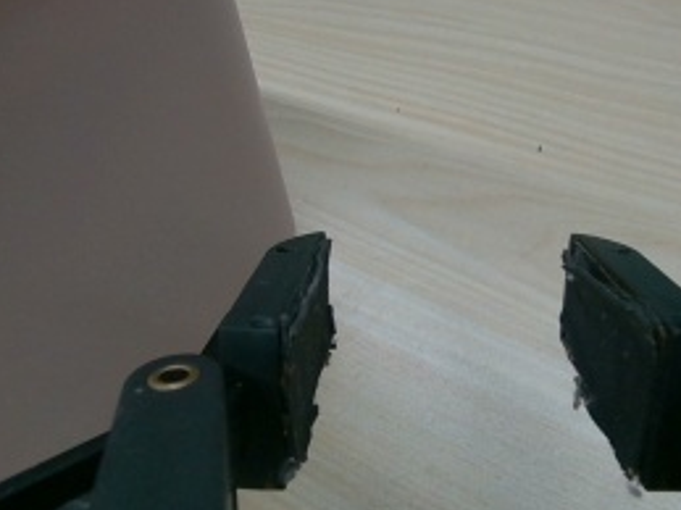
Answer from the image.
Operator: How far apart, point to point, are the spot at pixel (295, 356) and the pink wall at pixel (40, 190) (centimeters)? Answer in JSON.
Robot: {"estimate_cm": 6.2}
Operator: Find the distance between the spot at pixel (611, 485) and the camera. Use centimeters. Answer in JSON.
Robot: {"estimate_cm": 14.1}
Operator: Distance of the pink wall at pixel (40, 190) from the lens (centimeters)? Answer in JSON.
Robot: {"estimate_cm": 10.7}
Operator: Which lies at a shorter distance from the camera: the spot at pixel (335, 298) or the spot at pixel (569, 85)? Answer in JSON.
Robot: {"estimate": "spot at pixel (335, 298)"}
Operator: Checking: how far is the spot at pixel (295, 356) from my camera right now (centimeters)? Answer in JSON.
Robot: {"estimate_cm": 7.5}
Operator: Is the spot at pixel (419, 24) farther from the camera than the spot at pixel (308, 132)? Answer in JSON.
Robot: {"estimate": true}
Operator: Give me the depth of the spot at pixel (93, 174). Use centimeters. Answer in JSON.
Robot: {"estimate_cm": 11.4}
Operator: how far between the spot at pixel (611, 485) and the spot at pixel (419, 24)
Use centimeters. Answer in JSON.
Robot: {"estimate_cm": 23.8}
